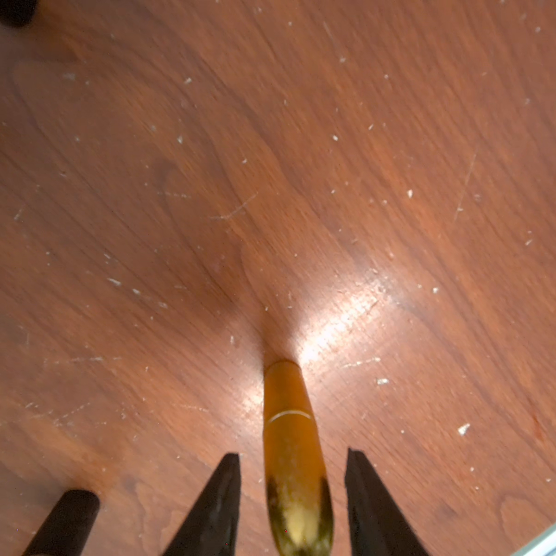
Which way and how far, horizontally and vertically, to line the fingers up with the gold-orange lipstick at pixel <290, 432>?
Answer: 0.1 inches to the left, 0.2 inches up
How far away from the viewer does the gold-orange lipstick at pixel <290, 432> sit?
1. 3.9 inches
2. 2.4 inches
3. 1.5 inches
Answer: 1
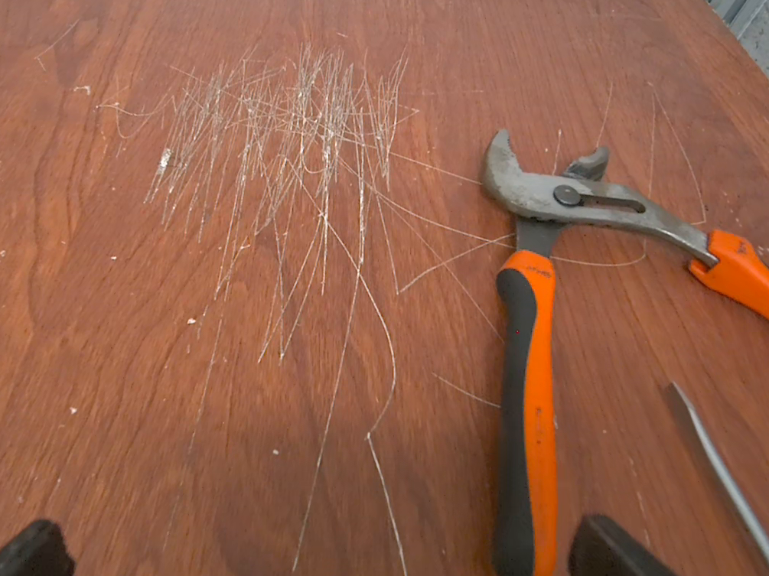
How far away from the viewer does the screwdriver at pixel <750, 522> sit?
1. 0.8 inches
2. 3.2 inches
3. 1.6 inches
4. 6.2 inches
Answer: 4
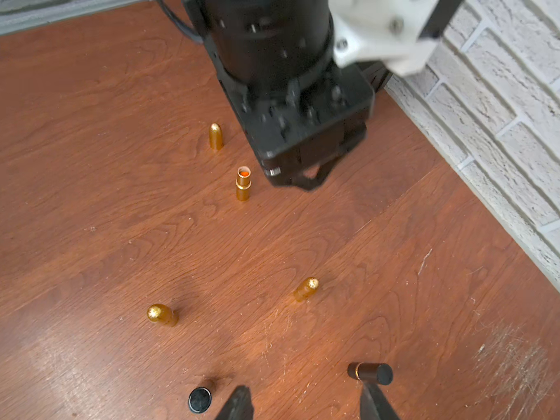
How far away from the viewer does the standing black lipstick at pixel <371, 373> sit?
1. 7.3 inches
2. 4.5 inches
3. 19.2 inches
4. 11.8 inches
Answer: 4
